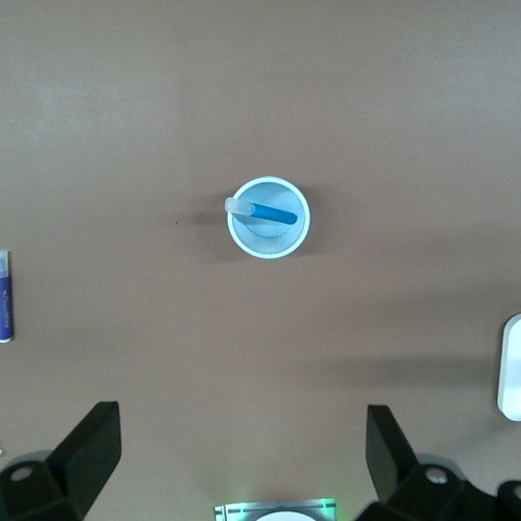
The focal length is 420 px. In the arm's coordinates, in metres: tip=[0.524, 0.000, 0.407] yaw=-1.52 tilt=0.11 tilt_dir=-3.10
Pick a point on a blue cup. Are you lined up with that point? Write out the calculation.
Blue cup: at (268, 241)
Going straight down, the gripper lands at: (262, 252)
Gap right in the image: about 0.007 m
Gap up in the image: about 0.002 m
Image right, in the arm's axes = (cos(yaw), sin(yaw)) = (cos(-1.52), sin(-1.52)) = (0.051, -0.999)
Image up, in the arm's axes = (-sin(yaw), cos(yaw)) = (0.999, 0.051)
Move = gap right * image right + gap up * image up = 0.007 * (0.051, -0.999) + 0.002 * (0.999, 0.051) = (0.002, -0.007) m
Goal = tip + move = (0.524, 0.000) + (0.002, -0.007) = (0.526, -0.007) m
Distance to move = sqrt(0.002^2 + (-0.007)^2) = 0.007 m
Lined up (within 0.02 m)? 0.007 < 0.02, so yes
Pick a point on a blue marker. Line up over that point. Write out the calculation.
Blue marker: at (274, 212)
Going straight down, the gripper lands at: (262, 252)
Gap right in the image: about 0.014 m
Gap up in the image: about 0.041 m
Image right, in the arm's axes = (cos(yaw), sin(yaw)) = (cos(-1.52), sin(-1.52)) = (0.051, -0.999)
Image up, in the arm's axes = (-sin(yaw), cos(yaw)) = (0.999, 0.051)
Move = gap right * image right + gap up * image up = 0.014 * (0.051, -0.999) + 0.041 * (0.999, 0.051) = (0.042, -0.012) m
Goal = tip + move = (0.524, 0.000) + (0.042, -0.012) = (0.566, -0.012) m
Distance to move = sqrt(0.042^2 + (-0.012)^2) = 0.044 m
Lined up already (within 0.02 m)? 0.044 >= 0.02, so no
